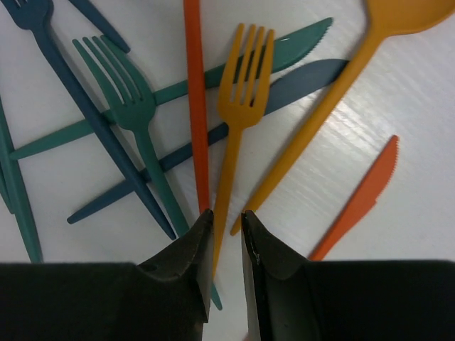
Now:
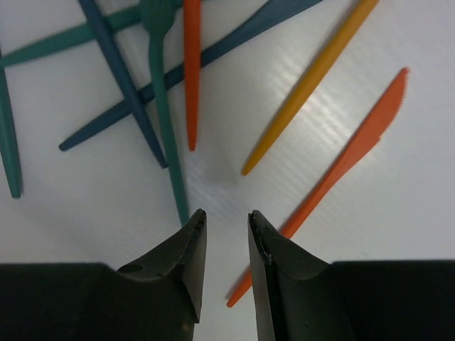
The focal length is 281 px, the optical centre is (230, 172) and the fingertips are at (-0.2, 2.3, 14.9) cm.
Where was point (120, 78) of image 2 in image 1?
[120, 163]
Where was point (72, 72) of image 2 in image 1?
[75, 160]
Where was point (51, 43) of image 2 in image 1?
[55, 138]
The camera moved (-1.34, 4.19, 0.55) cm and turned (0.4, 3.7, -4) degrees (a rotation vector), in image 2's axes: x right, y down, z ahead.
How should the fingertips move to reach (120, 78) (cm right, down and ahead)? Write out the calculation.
In image 1: (120, 163)
Lens distortion: small
Without the rotation = (120, 163) rotated by (-0.4, -3.7, 4) degrees = (99, 156)
Parallax in y = 156 − 78 = 78 px
Pixels from centre = 156 − 172 = -16 px
Depth = (focal length × move down − pixels from centre × move ahead) / parallax = (281 × 4.19 − (-16) × 0.55) / 78 = (1177.39 − (-8.8)) / 78 = 1186.19 / 78 = 15.2 cm
Right of the camera = (x − centre x) × depth / focal length = (120 − 230) × 15.2 / 281 = -6.0 cm
Down from the camera = (y − centre y) × depth / focal length = (78 − 172) × 15.2 / 281 = -5.1 cm
From the fingertips = (right, down, depth) − fingertips = (-6.0, -5.1, 15.2) − (-0.2, 2.3, 14.9) = (-5.8, -7.4, 0.3) cm
Is that point where the fingertips would close? no
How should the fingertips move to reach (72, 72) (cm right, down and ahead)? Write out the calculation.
In image 1: (75, 160)
Lens distortion: small
Without the rotation = (75, 160) rotated by (-0.4, -3.7, 4) degrees = (52, 150)
Parallax in y = 150 − 72 = 78 px
Pixels from centre = 150 − 172 = -22 px
Depth = (focal length × move down − pixels from centre × move ahead) / parallax = (281 × 4.19 − (-22) × 0.55) / 78 = (1177.39 − (-12.1)) / 78 = 1189.49 / 78 = 15.2 cm
Right of the camera ≈ -8.7 cm
Down from the camera ≈ -5.5 cm
From the fingertips = (right, down, depth) − fingertips = (-8.7, -5.5, 15.2) − (-0.2, 2.3, 14.9) = (-8.5, -7.8, 0.3) cm
Is that point where the fingertips would close? no
